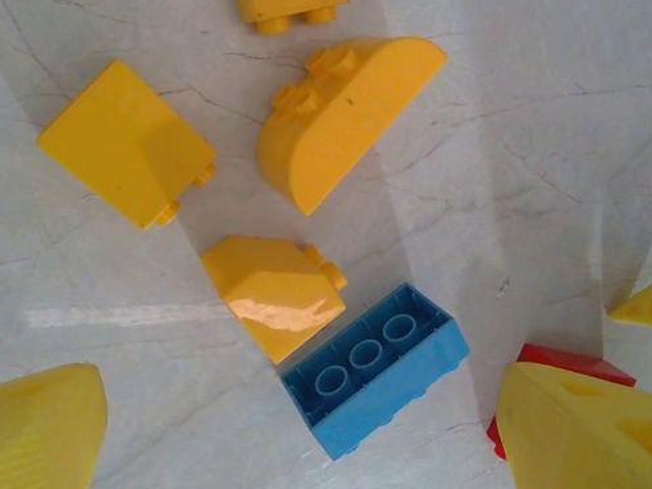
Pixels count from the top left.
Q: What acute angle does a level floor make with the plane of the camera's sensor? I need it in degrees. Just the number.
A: 32
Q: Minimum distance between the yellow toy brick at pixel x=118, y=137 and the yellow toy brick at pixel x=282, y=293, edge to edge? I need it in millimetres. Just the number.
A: 19
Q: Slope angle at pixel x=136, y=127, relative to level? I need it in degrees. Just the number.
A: 1
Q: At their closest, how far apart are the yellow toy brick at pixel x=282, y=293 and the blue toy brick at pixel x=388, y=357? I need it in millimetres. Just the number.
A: 31
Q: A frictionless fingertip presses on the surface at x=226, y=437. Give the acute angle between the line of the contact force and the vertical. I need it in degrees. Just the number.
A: 0
